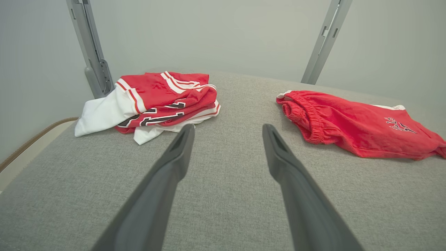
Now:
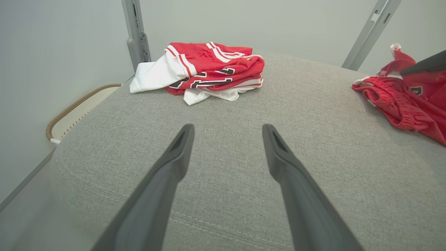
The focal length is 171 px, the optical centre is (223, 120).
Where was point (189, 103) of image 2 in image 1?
[139, 142]
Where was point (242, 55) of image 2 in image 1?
[197, 84]
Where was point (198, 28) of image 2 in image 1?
[161, 52]
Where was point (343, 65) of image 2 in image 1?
[302, 80]
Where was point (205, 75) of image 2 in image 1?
[155, 111]
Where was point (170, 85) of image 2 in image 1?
[119, 125]
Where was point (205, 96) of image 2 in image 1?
[157, 132]
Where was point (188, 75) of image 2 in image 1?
[136, 112]
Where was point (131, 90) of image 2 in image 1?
[75, 134]
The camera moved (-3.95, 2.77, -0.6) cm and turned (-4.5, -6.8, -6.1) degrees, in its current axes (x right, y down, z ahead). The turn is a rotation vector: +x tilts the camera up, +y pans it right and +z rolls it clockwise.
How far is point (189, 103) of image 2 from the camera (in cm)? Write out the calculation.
Match in image 1: (139, 142)
Lens distortion: small
Without the rotation = (139, 142) rotated by (4.5, 6.8, 6.1) degrees = (162, 120)
Disparity in x = 162 - 189 = -27 px
Pixels from centre = 162 - 223 = -61 px
Depth = (focal length * move right - pixels from centre * move ahead) / disparity = (171 * (-3.95) - (-61) * (-0.6)) / (-27) = (-675.45 - 36.6) / (-27) = -712.05 / (-27) = 26.4 cm
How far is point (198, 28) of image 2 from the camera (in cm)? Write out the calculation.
Match in image 1: (161, 52)
Lens distortion: small
Without the rotation = (161, 52) rotated by (4.5, 6.8, 6.1) degrees = (189, 33)
Disparity in x = 189 - 198 = -9 px, too small to triangulate
Estimated depth ~ 79.0 cm
